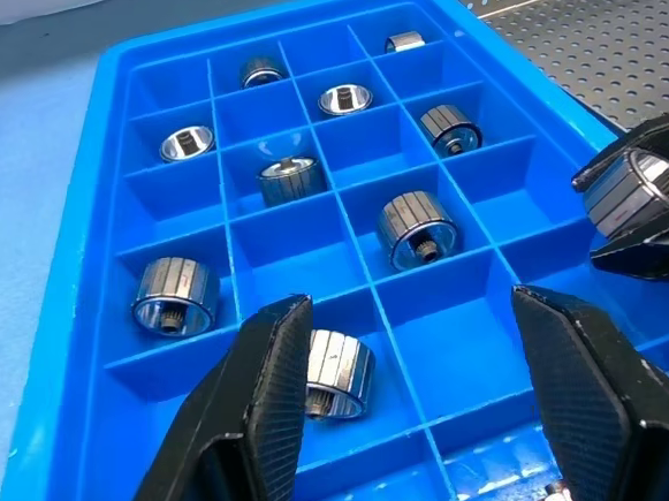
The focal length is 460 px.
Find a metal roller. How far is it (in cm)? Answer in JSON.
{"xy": [341, 365], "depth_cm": 15.6}
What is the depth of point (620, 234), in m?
0.14
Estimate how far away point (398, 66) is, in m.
0.28
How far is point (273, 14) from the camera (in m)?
0.28
